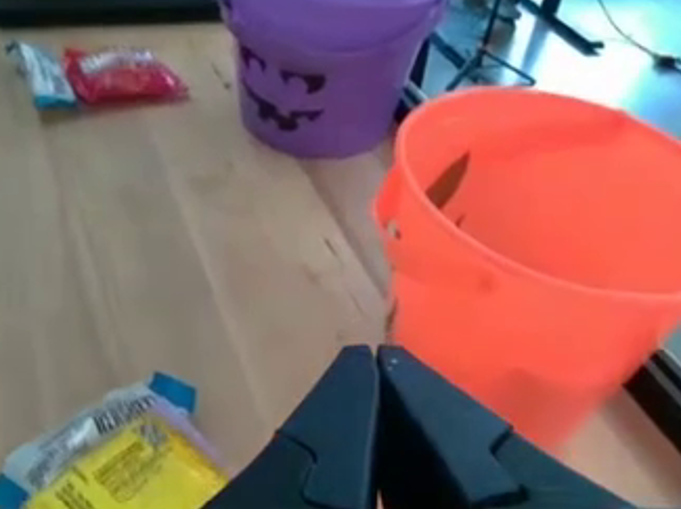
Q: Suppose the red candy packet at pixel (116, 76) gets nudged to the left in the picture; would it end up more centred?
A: no
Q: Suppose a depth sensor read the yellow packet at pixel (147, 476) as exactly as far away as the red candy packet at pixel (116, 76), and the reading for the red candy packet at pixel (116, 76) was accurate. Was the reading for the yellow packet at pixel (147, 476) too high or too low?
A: too high
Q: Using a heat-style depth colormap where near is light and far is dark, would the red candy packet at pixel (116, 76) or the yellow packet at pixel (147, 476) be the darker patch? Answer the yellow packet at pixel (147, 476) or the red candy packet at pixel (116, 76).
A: the red candy packet
